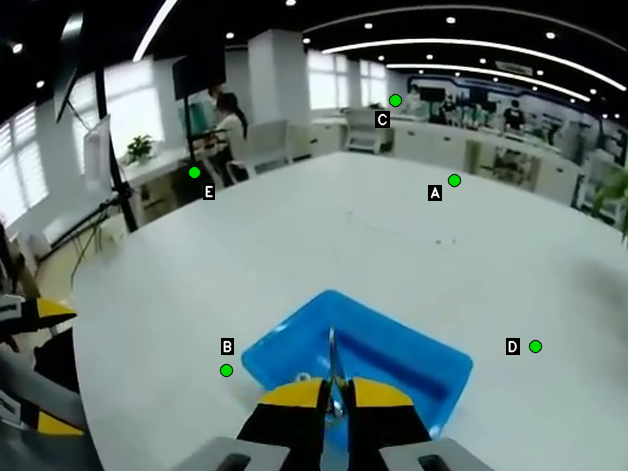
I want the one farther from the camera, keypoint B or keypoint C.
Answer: Keypoint C.
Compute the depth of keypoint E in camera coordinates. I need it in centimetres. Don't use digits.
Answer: One hundred eighty-four centimetres.
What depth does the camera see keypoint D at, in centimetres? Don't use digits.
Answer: Twenty centimetres.
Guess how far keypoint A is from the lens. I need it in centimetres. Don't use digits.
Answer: Seventy-five centimetres.
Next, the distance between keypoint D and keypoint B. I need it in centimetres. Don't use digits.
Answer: Thirty-seven centimetres.
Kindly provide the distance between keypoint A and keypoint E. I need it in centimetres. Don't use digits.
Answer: One hundred eighty centimetres.
